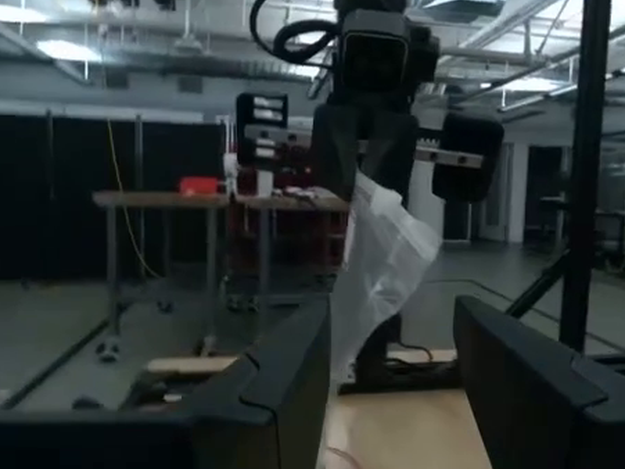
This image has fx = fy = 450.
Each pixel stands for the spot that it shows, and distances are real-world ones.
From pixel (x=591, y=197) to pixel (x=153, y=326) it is 3.18 metres.
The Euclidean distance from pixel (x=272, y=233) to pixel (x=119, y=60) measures 3.05 metres.
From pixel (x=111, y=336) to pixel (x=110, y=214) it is 0.81 metres.
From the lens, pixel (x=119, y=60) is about 4.69 metres away.
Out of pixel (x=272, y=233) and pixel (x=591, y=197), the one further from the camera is pixel (x=272, y=233).
